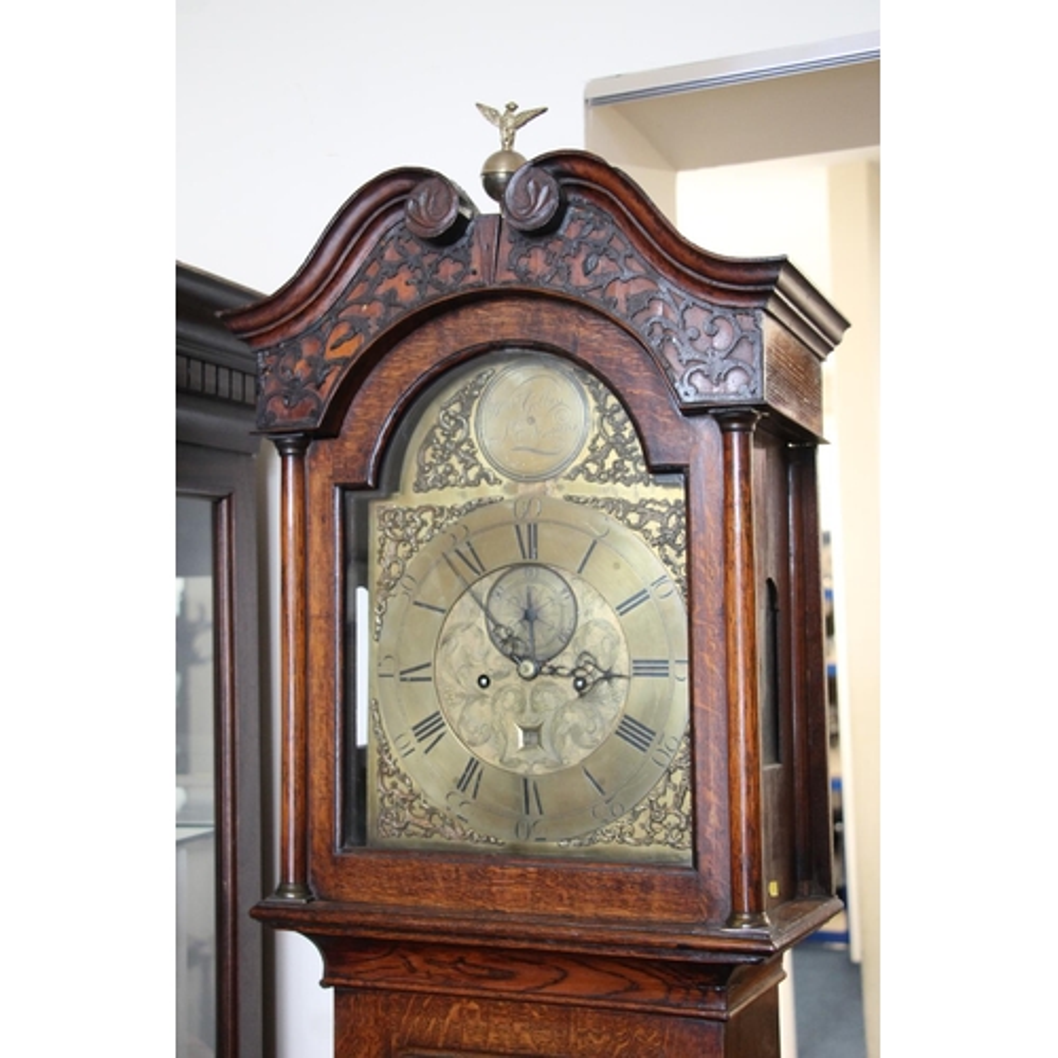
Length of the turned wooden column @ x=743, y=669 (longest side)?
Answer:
0.44 metres.
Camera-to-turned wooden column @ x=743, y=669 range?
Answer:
1.93 metres.
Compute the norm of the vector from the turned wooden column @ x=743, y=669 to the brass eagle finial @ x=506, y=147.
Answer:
0.53 metres.
